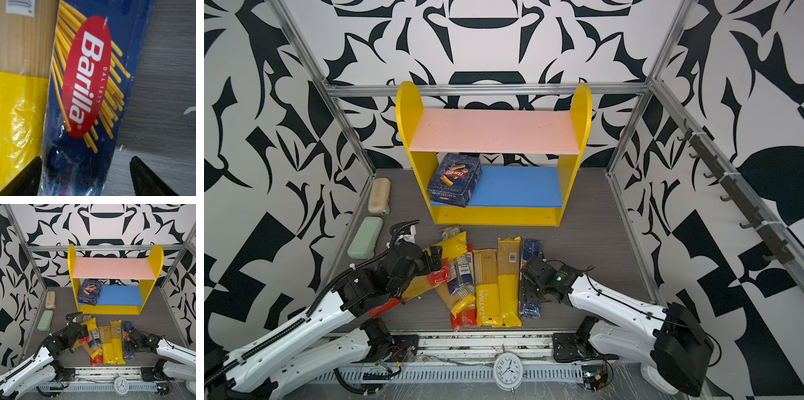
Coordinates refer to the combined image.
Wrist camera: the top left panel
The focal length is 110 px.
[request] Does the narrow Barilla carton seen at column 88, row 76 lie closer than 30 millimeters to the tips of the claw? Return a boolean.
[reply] False
